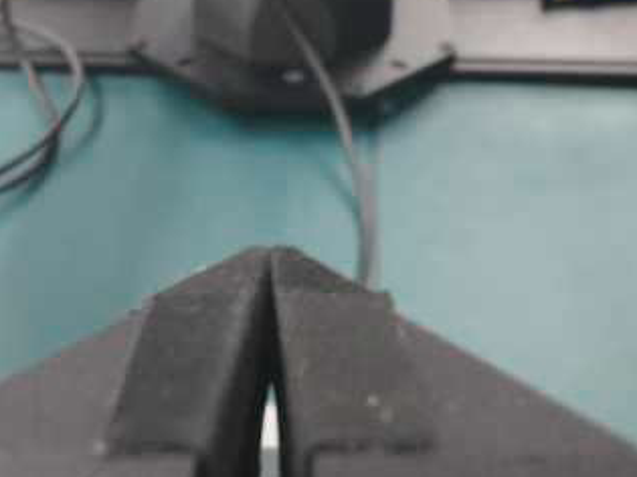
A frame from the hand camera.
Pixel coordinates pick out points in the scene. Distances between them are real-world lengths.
Distance (the spot at [158, 154], the spot at [617, 53]): 0.243 meters.
more distant: the spot at [484, 53] or the spot at [362, 188]: The spot at [484, 53].
the spot at [619, 53] observed depth: 0.682 meters.
the spot at [617, 53] range from camera: 0.682 meters.
the spot at [433, 132] depth estimate: 0.631 meters.
camera depth of the spot at [371, 130]: 0.629 meters.
the spot at [158, 154] z-depth: 0.622 meters.
